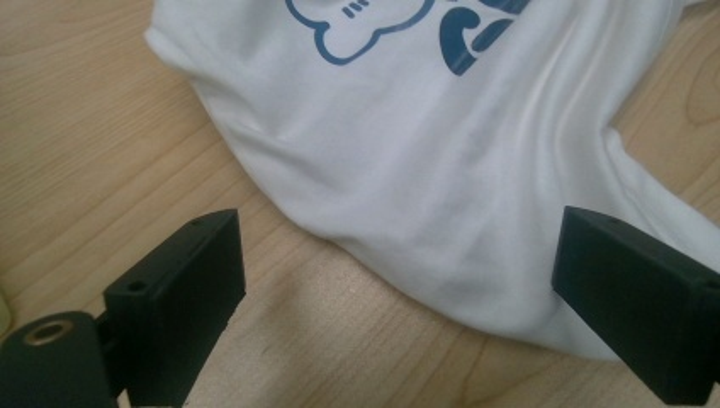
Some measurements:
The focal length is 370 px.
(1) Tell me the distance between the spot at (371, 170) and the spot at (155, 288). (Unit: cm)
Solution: 8.3
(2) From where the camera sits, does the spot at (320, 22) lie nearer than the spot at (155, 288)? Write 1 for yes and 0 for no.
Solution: 0
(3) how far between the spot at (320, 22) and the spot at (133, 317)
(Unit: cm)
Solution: 13.3
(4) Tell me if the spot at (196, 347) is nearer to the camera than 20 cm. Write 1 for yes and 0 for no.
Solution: 1
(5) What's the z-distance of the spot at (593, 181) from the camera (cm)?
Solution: 12.4
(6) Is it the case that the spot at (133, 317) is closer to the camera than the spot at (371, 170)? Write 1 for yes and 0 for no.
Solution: 1
